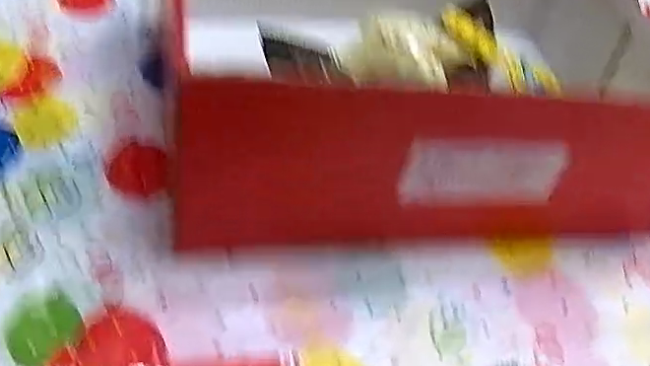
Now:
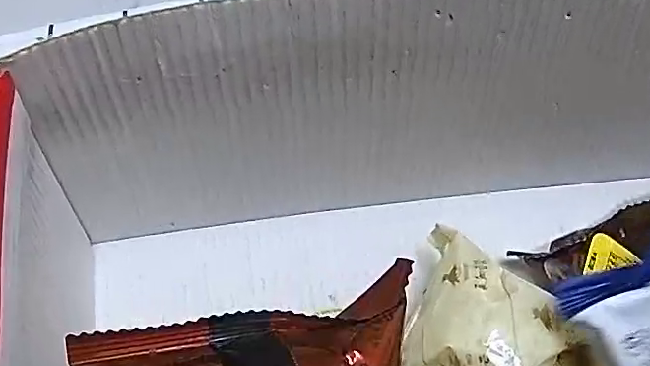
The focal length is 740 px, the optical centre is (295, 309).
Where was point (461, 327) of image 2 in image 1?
[386, 33]
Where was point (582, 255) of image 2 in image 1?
[448, 31]
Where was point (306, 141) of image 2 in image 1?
out of view
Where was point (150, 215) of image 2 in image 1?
[207, 11]
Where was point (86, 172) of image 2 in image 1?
out of view
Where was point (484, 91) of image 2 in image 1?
out of view
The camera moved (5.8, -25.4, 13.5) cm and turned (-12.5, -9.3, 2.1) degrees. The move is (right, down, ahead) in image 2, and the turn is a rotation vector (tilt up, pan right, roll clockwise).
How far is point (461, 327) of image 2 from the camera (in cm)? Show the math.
Match in image 1: (386, 33)
Lens distortion: too large to triangulate
Depth ~ 21.9 cm
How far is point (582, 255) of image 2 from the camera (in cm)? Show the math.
Match in image 1: (448, 31)
Lens distortion: too large to triangulate
Depth ~ 23.9 cm
